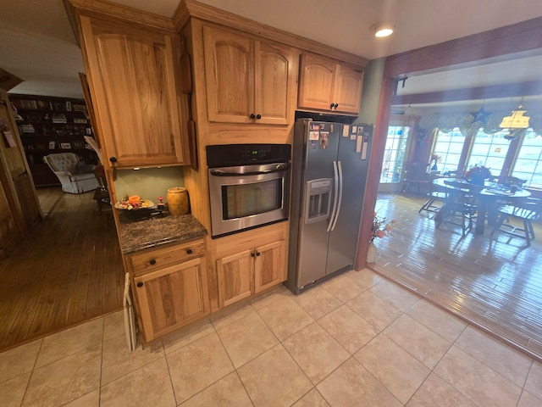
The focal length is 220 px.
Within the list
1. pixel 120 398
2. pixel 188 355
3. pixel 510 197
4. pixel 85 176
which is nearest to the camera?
pixel 120 398

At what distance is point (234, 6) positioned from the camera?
135 cm

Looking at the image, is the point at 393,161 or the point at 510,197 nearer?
the point at 510,197

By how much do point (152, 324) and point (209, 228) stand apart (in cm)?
82

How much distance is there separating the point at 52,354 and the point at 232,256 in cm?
149

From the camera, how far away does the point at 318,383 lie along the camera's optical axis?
1.52 meters

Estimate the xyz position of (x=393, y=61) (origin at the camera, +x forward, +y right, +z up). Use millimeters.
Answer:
(2105, 1148, 1331)

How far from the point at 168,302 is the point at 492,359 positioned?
8.19 ft

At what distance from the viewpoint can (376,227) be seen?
9.14 ft

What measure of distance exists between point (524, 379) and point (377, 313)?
968 mm

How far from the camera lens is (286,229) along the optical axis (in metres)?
2.20

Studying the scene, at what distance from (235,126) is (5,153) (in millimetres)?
3802

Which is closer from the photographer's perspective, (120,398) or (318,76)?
(120,398)

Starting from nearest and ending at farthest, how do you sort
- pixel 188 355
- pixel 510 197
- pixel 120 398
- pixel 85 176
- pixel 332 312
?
pixel 120 398
pixel 188 355
pixel 332 312
pixel 510 197
pixel 85 176

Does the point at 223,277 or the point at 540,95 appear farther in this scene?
the point at 540,95

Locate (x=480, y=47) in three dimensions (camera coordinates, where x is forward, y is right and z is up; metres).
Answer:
(1.63, 1.52, 1.14)

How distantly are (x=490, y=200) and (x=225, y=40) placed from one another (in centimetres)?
510

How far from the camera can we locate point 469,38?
166 cm

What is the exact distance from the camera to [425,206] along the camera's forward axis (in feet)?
16.6

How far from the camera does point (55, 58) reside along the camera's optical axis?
262cm

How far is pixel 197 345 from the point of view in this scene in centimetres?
177

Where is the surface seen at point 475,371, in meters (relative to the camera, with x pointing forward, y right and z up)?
(1.62, 1.47, -1.21)

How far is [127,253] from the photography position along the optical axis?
55.8 inches
